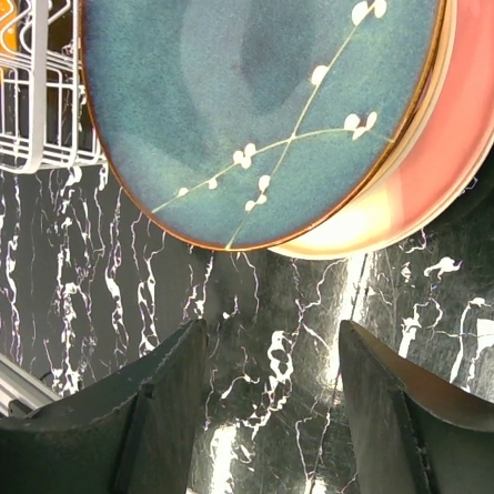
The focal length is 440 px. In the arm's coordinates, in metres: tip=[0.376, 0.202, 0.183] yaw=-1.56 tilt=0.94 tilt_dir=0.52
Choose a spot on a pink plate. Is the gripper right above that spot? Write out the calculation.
Pink plate: at (466, 133)
Where the gripper would land: (414, 279)
Offset right in the picture ≈ 0.040 m
Offset up in the picture ≈ 0.082 m
Picture right, in the arm's axes = (cos(yaw), sin(yaw)) = (cos(-1.56), sin(-1.56)) = (0.011, -1.000)
Picture up, in the arm's axes = (-sin(yaw), cos(yaw)) = (1.000, 0.011)
Move = offset right × picture right + offset up × picture up = 0.040 × (0.011, -1.000) + 0.082 × (1.000, 0.011) = (0.082, -0.039) m
New position = tip + move = (0.376, 0.202) + (0.082, -0.039) = (0.458, 0.163) m
Distance to move = √(0.082² + (-0.039)²) = 0.091 m
Lined up (within 0.02 m)? 0.091 ≥ 0.02, so no
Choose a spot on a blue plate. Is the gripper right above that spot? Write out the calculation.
Blue plate: at (250, 100)
Where the gripper would land: (414, 279)
Offset right in the picture ≈ -0.057 m
Offset up in the picture ≈ 0.102 m
Picture right, in the arm's axes = (cos(yaw), sin(yaw)) = (cos(-1.56), sin(-1.56)) = (0.011, -1.000)
Picture up, in the arm's axes = (-sin(yaw), cos(yaw)) = (1.000, 0.011)
Move = offset right × picture right + offset up × picture up = -0.057 × (0.011, -1.000) + 0.102 × (1.000, 0.011) = (0.101, 0.058) m
New position = tip + move = (0.376, 0.202) + (0.101, 0.058) = (0.477, 0.260) m
Distance to move = √(0.101² + 0.058²) = 0.116 m
Lined up (within 0.02 m)? 0.116 ≥ 0.02, so no
